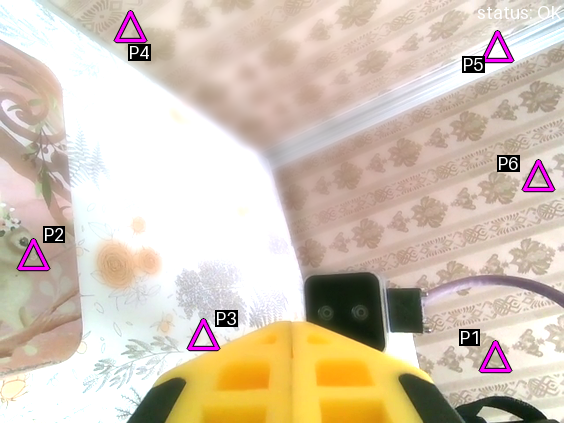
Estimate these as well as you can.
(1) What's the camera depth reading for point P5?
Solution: 67.8 centimeters
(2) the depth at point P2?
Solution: 16.5 centimeters
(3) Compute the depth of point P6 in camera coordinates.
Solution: 64.5 centimeters
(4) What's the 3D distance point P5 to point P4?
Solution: 67.4 centimeters
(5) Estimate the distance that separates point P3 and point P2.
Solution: 25.3 centimeters
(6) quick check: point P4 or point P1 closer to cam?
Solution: point P4
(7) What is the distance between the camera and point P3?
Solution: 38.7 centimeters
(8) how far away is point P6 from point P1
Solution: 34.8 centimeters
